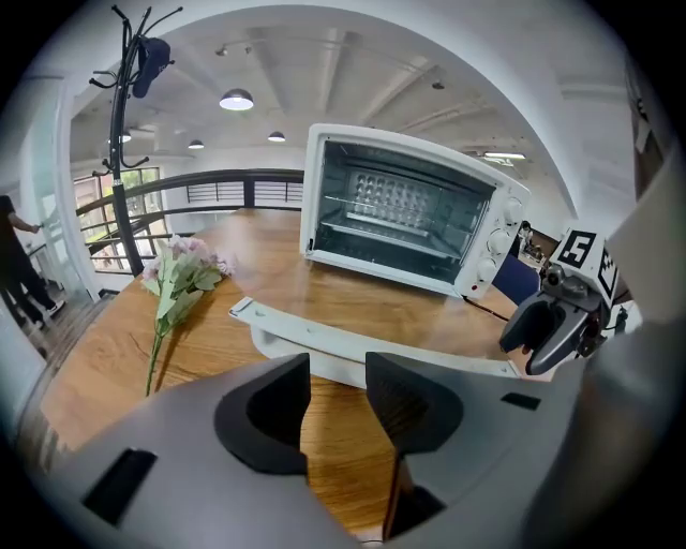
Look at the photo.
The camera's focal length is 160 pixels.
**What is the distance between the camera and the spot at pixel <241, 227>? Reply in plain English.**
Maybe 0.492 meters.

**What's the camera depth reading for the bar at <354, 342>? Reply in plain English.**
Maybe 0.129 meters.

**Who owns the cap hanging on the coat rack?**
I can't tell from the photo who owns it.

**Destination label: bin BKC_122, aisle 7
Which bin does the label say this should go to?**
Bin BKC_122

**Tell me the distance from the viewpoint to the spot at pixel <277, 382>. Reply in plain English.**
Depth: 0.063 meters.

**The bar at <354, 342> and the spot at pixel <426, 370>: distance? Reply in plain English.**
Best guess: 0.074 meters.

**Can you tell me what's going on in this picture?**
A gripper reaches over a wooden table holding a white toaster oven and a bunch of pale flowers, with another gripper at the right and a coat rack and a person off to the left.

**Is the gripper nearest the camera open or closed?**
It's open.

